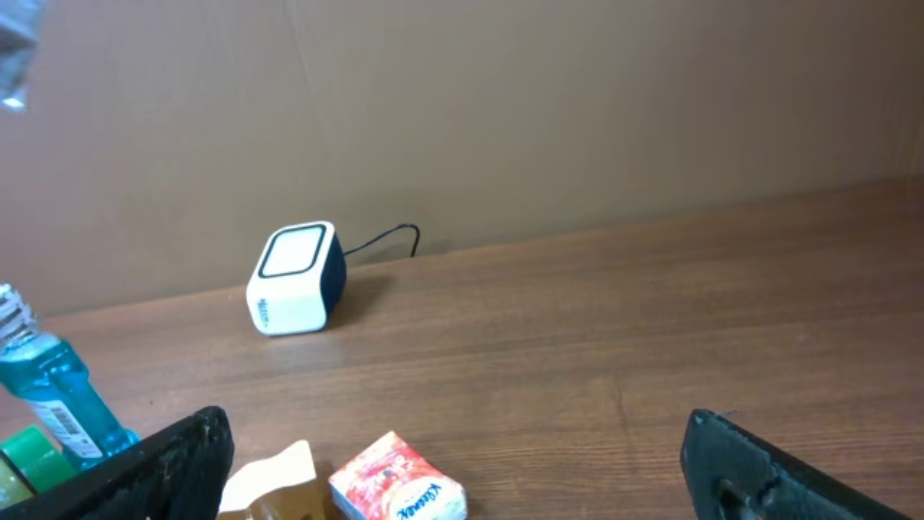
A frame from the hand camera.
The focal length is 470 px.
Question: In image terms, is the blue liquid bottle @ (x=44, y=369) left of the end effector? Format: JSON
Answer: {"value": true}

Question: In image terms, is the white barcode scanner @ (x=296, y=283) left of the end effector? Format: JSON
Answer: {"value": true}

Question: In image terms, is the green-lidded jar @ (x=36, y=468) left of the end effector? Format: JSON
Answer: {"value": true}

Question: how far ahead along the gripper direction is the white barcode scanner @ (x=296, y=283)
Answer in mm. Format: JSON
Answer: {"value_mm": 374}

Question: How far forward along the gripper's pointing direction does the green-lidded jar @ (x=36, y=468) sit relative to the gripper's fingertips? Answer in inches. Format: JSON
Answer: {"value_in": 6.4}

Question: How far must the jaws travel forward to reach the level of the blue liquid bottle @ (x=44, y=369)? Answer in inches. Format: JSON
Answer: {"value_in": 6.9}

